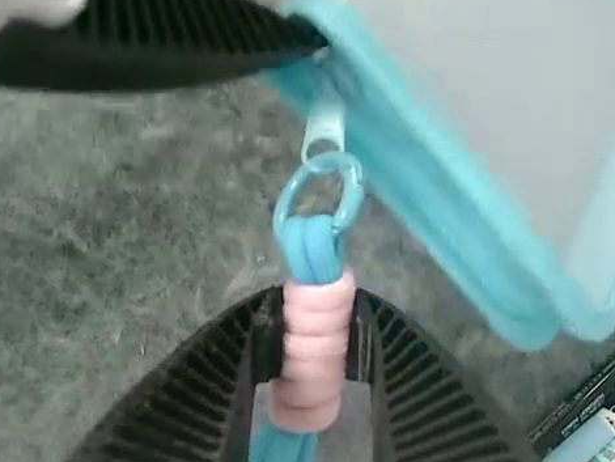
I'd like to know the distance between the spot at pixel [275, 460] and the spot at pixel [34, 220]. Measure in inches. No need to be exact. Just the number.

5

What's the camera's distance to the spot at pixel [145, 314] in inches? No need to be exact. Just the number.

9

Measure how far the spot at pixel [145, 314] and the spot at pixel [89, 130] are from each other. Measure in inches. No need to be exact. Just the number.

3

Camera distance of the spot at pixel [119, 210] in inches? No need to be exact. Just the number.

9

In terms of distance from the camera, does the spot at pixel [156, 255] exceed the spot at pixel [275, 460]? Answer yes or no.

Yes.

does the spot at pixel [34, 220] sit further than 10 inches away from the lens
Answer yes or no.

No.

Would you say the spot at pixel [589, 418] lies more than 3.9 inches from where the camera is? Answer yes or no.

Yes.

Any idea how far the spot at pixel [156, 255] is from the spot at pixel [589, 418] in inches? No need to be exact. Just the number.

7

